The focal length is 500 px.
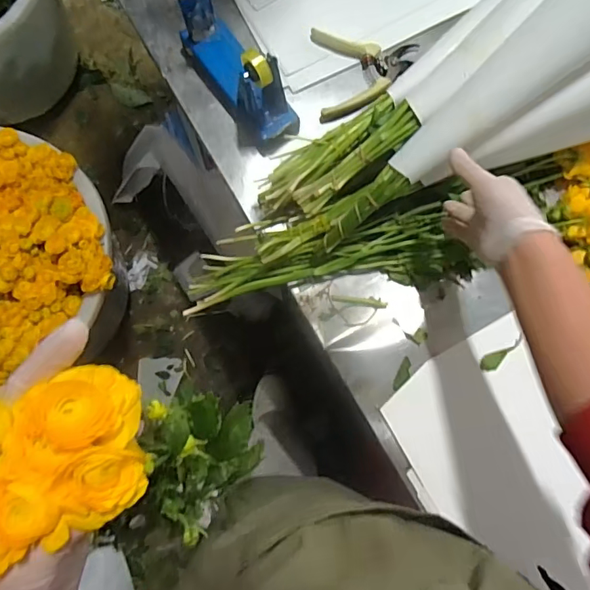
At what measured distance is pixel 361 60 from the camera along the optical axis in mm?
688

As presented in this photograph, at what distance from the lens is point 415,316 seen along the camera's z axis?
635mm

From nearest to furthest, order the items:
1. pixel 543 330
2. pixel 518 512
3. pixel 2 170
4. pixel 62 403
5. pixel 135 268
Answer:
pixel 62 403
pixel 543 330
pixel 518 512
pixel 2 170
pixel 135 268

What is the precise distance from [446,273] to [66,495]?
0.524m

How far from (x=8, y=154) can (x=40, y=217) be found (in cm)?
16.4

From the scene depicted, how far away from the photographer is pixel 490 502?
588mm

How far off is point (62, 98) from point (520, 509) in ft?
5.047

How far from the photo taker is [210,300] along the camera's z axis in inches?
24.81

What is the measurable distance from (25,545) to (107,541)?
1.282m

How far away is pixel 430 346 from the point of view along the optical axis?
632 mm

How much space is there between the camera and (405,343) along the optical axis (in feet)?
2.069

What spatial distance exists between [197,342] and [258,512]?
761 mm

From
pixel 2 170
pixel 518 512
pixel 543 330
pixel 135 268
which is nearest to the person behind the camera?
pixel 543 330

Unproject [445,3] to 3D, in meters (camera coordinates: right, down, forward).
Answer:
(0.236, -0.455, 0.736)

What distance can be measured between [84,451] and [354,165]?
0.449 m

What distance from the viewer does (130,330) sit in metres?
1.403

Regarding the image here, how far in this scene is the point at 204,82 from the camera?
27.10 inches

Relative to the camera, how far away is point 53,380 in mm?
238

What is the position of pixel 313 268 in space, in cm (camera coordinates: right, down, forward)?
(2.4, -3.6, 63.4)

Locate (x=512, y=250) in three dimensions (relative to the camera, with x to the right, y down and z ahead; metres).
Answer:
(0.188, -0.039, 0.426)

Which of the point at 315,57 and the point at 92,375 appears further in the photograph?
the point at 315,57

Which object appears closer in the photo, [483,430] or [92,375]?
[92,375]

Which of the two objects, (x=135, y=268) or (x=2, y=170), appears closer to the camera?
(x=2, y=170)
